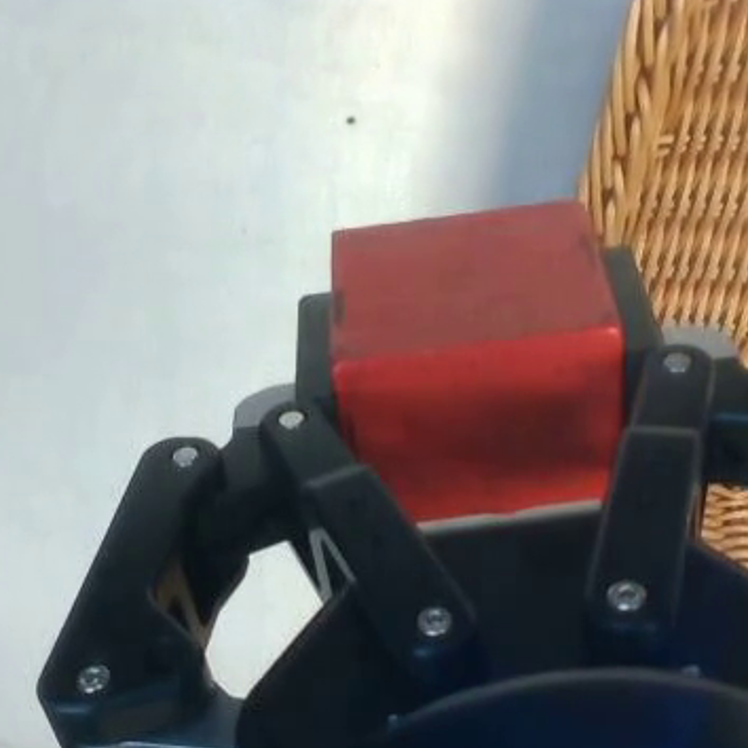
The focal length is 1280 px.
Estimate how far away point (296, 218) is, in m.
0.448
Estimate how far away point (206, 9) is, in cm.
39.7
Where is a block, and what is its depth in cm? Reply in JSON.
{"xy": [478, 358], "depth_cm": 18.2}
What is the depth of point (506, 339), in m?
0.181
